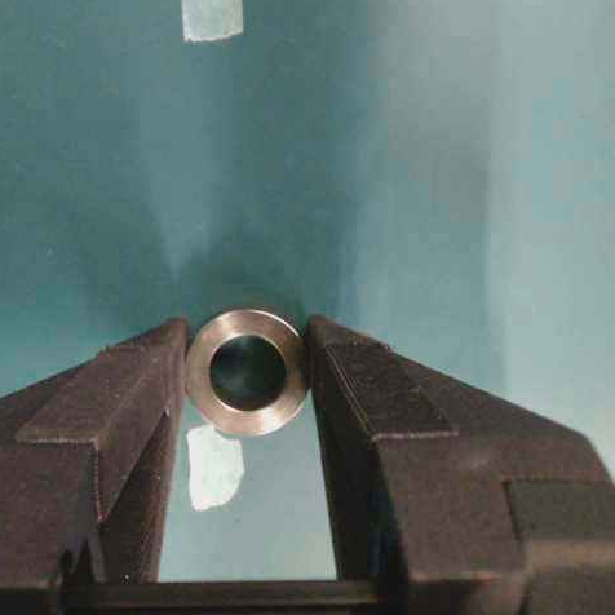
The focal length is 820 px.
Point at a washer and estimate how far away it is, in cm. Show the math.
Location: (247, 374)
Edge pixels: (246, 309), (246, 436)
Span in pixels = 436 - 309 = 127 px
Actual span ~ 2.5 cm
Distance = focal length * actual span / span in pixels = 820 * 2.5 / 127 = 16.1 cm
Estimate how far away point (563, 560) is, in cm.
6.6
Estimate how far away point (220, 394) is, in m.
0.164
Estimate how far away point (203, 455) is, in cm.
15.5
